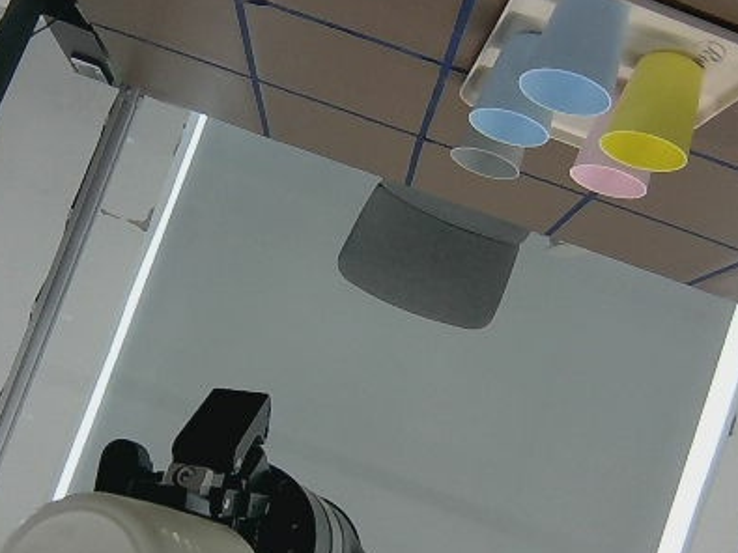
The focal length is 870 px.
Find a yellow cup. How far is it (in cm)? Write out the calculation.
Position in the image: (651, 129)
Edges: (637, 168), (676, 53)
Size in pixels = sqrt((676 - 637)^2 + (168 - 53)^2) = 121 px
True size: about 10.1 cm
Distance from the camera = focal length * true size / size in pixels = 870 * 10.1 / 121 = 72.6 cm
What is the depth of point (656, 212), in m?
1.123
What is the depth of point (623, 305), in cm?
250.1
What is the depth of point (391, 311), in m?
2.504
